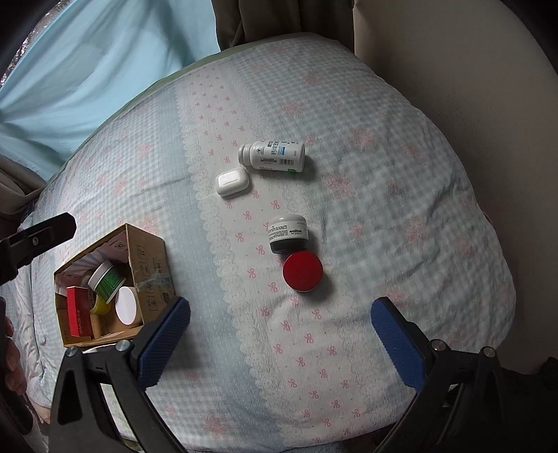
- Of point (250, 99) and point (390, 120), which one is farther from the camera?
- point (250, 99)
- Along the viewing direction, how far away is point (290, 199)?
- 0.338 m
- Point (358, 86): less than 0.2 m from camera? Reply YES or NO.
- NO
- What's the distance between point (390, 120) and point (273, 125)?
- 0.237 m
- In this picture, how far from the camera is point (273, 125)?
- 0.374 m
